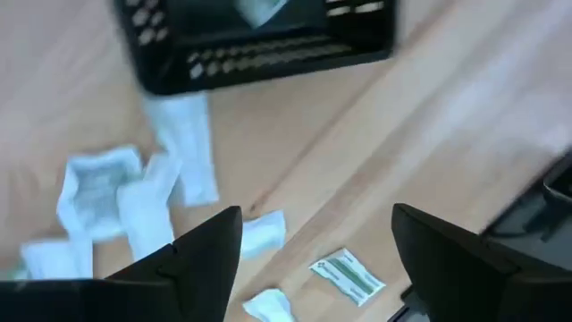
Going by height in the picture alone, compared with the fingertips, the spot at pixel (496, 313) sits lower.
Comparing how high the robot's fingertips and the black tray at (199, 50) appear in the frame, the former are lower.
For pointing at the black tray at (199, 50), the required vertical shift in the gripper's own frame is up.
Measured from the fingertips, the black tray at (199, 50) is 0.101 m away.
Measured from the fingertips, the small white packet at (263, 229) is 0.109 m away.
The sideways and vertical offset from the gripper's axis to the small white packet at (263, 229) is 0.029 m to the left and 0.061 m down.
